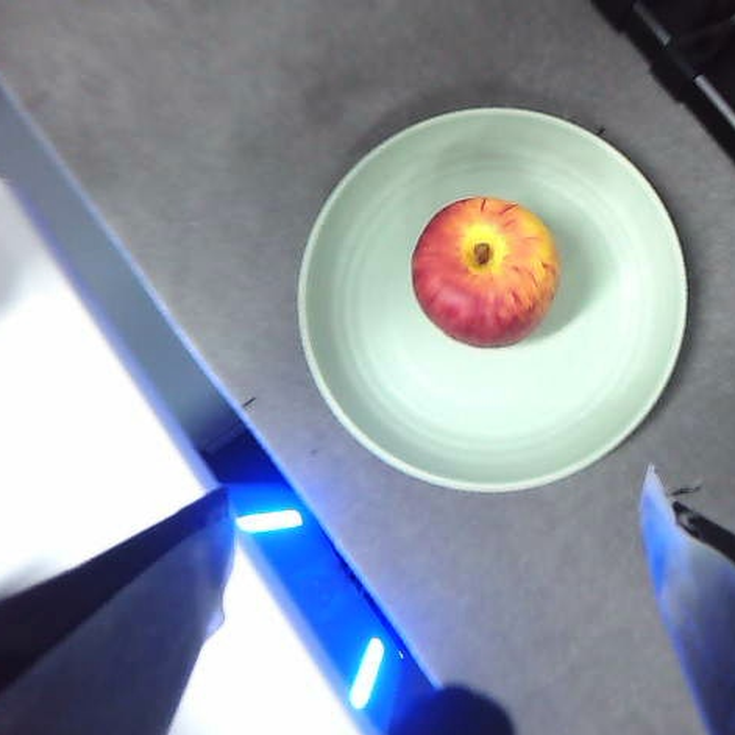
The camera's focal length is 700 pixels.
Question: If a gripper is opened to exactly fit the apple and then used on the plate at column 464, row 417, would the opening be too narrow or too wide?
Answer: too narrow

Question: When grasped by the same hand, would the apple stick out further from the fingers than the plate at column 464, row 417?
Answer: no

Question: Suppose a toy car drives from the apple straight to the photo's left side. Does it have to cross the middle of the photo?
Answer: yes

